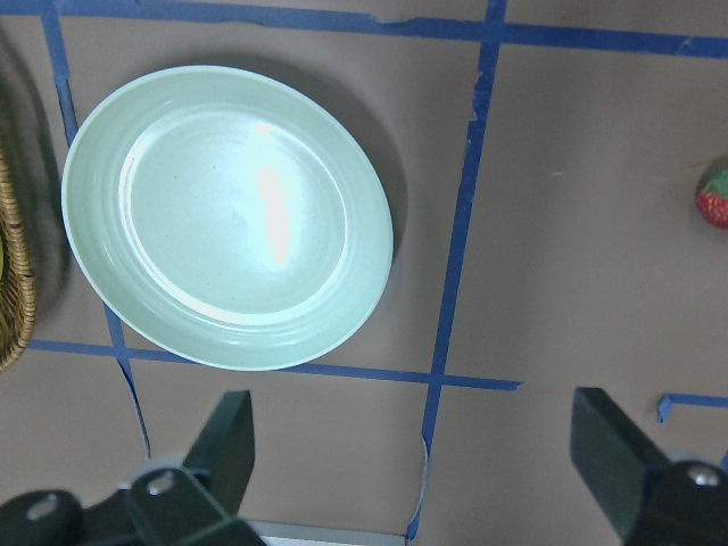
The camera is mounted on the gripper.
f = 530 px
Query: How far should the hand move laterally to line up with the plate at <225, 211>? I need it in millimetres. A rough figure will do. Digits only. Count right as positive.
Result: -106
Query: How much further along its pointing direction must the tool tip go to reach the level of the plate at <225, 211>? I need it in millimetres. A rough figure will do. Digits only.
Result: 178
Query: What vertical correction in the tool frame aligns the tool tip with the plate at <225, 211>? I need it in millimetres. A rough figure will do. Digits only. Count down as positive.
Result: -40
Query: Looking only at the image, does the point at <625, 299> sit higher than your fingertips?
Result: yes
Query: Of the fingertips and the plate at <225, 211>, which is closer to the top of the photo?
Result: the plate at <225, 211>
